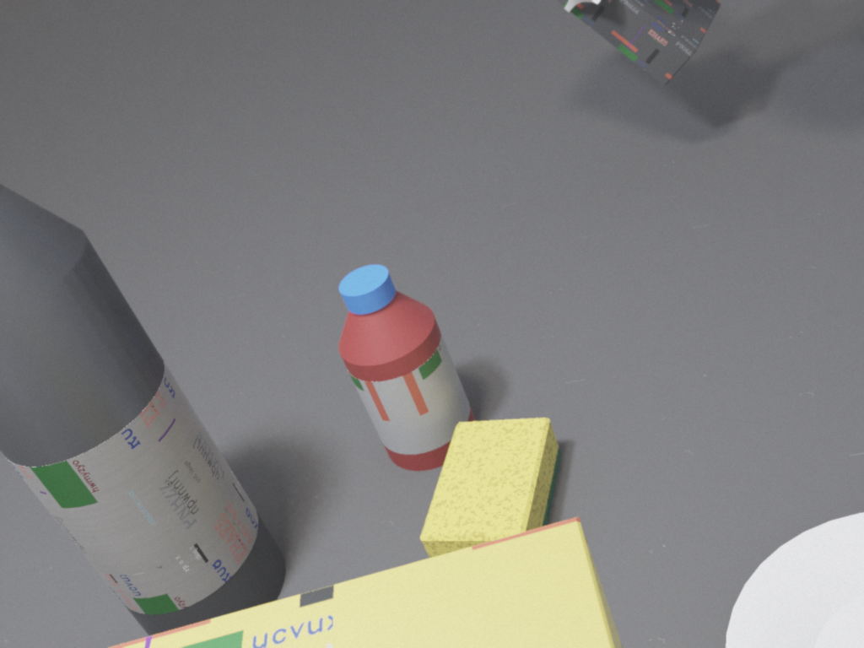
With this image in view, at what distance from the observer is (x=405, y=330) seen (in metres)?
0.542

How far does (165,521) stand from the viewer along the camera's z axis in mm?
476

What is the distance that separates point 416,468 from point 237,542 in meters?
0.126

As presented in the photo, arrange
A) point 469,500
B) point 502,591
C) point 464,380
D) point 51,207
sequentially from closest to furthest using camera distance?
point 502,591
point 469,500
point 464,380
point 51,207

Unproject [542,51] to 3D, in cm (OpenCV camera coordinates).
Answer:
(12.6, -31.0, 107.7)

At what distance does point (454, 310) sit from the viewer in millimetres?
720

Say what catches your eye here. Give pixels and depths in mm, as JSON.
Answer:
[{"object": "bottle", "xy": [401, 369], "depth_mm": 544}]

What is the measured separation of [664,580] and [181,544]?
245mm

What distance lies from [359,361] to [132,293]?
1.476 feet

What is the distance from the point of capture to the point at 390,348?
1.769 ft

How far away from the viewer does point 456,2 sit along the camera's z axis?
132.1 cm

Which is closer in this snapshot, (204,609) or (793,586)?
(793,586)

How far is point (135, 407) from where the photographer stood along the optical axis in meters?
0.450

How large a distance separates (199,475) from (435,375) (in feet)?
0.487

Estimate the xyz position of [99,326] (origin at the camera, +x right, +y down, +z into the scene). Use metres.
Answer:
(-0.151, 0.001, 0.431)

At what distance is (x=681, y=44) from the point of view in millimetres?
704

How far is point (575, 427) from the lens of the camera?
0.578 metres

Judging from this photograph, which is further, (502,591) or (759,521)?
(759,521)
